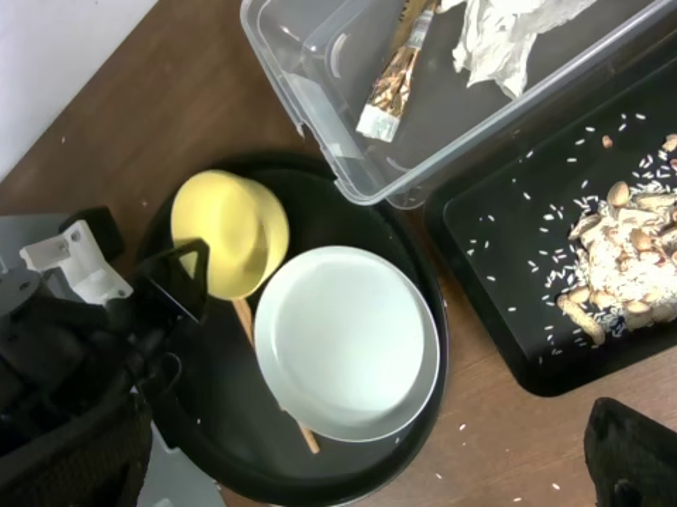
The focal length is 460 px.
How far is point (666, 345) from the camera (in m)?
0.336
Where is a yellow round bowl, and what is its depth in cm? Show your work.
Location: (226, 209)
Edges: (195, 177), (265, 279)
Apparent span = √((265 − 195)² + (279 − 177)²) = 124 px
True span ≈ 11.8 cm
Distance = focal length × true span / apparent span = 460 × 11.8 / 124 = 43.8 cm
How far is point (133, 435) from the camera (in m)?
0.089
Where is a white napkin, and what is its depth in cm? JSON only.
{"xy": [505, 23], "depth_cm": 35.1}
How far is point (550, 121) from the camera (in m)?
0.364
